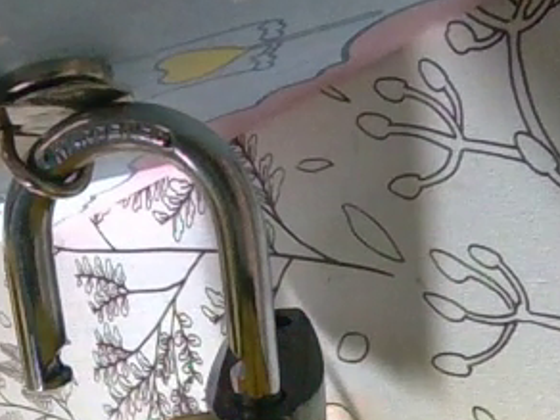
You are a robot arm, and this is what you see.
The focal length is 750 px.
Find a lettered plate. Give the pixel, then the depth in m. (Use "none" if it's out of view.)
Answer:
none
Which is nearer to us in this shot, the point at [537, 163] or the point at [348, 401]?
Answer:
The point at [537, 163], by the look of it.
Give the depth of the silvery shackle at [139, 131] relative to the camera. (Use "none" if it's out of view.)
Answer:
It's 0.073 metres away.
